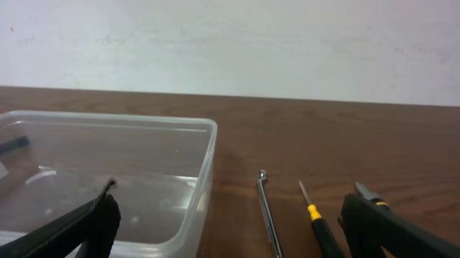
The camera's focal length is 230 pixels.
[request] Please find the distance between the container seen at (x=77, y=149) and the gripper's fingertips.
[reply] roughly 352 millimetres
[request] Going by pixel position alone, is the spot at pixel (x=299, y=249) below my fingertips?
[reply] yes
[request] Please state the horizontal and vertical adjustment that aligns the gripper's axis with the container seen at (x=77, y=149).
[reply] 235 millimetres left, then 108 millimetres down
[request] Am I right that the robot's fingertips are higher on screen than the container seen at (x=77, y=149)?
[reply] no
